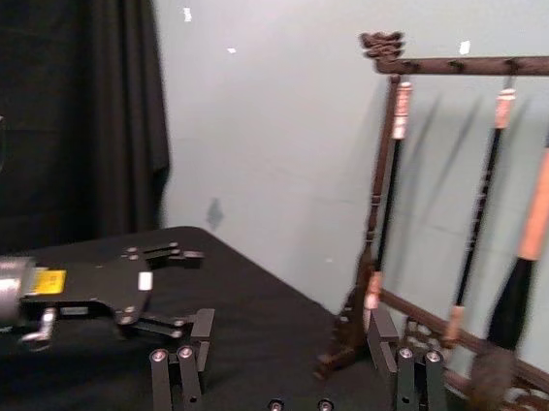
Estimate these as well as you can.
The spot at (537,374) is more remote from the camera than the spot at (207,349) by 15.7 cm.
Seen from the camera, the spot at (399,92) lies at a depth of 34.2 cm.
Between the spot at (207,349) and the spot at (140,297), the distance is 20.4 cm.
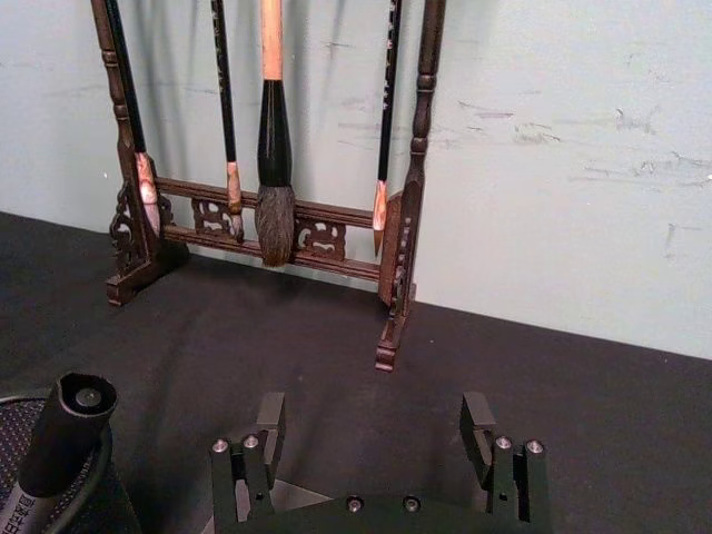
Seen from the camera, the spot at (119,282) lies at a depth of 39.4 cm.
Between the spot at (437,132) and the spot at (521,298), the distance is 16.2 cm.
